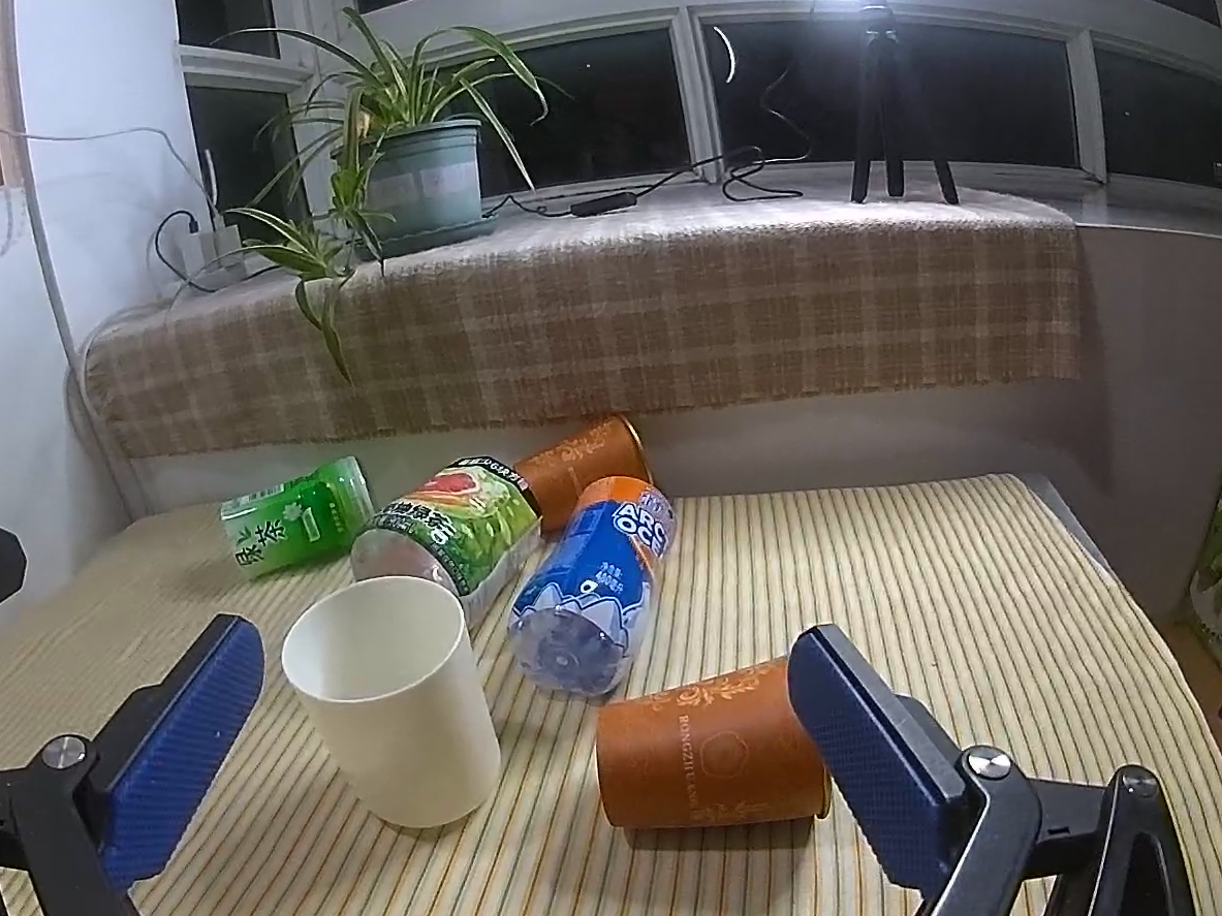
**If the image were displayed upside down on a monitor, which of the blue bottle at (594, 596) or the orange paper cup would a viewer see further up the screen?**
The orange paper cup

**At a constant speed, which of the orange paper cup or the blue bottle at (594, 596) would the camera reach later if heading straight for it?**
The blue bottle

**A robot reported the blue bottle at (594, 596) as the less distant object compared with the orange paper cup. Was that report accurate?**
No

